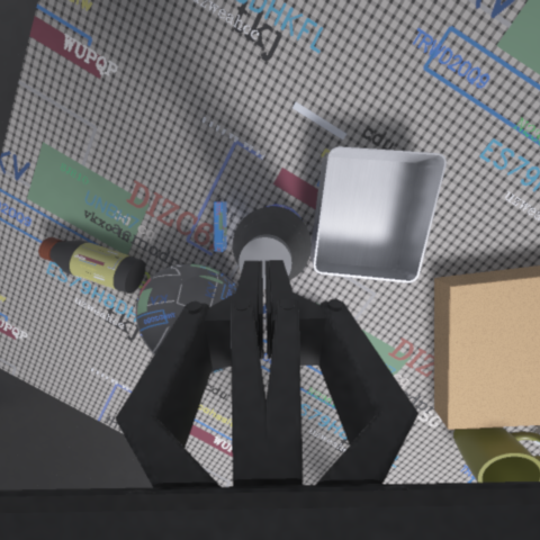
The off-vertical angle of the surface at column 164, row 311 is 35 deg.
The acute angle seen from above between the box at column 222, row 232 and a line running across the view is 87 deg.
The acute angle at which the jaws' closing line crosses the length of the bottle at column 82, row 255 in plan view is 18 deg.
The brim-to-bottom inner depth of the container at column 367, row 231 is 50mm.
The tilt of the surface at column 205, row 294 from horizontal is 0 deg.
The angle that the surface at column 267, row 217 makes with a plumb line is 26 deg.
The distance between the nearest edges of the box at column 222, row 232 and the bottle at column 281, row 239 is 33mm.
